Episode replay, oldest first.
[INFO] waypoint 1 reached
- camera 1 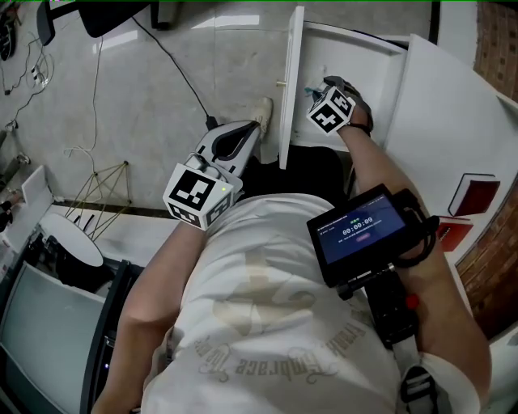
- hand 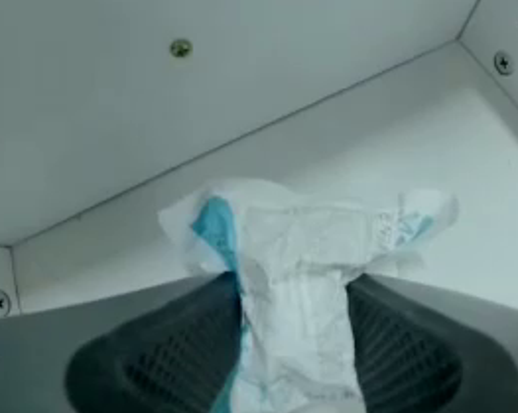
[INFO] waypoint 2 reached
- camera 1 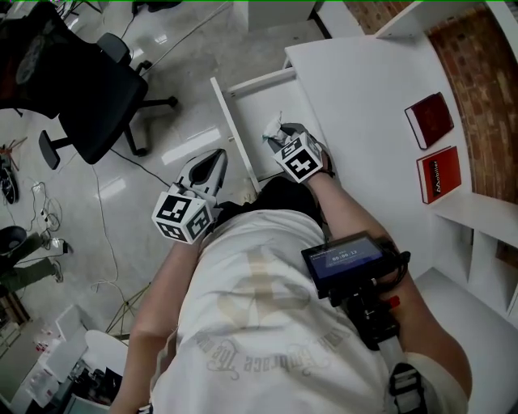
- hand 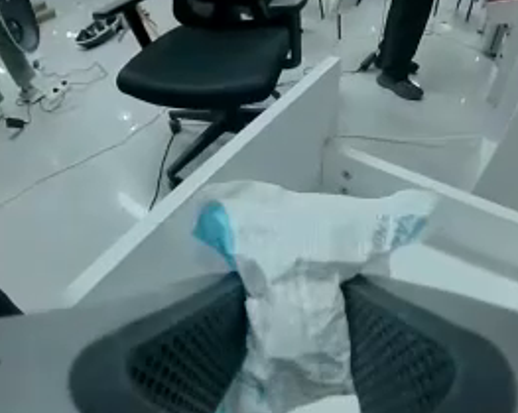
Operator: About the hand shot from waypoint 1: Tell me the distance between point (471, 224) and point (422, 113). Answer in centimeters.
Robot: 6.9 cm or so.
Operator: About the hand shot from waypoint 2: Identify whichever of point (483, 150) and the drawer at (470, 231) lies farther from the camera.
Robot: It would be point (483, 150).
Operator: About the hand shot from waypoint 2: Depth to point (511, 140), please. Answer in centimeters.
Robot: 70.1 cm from the camera.
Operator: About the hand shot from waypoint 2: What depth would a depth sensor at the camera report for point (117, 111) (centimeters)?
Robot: 152.3 cm, roughly.
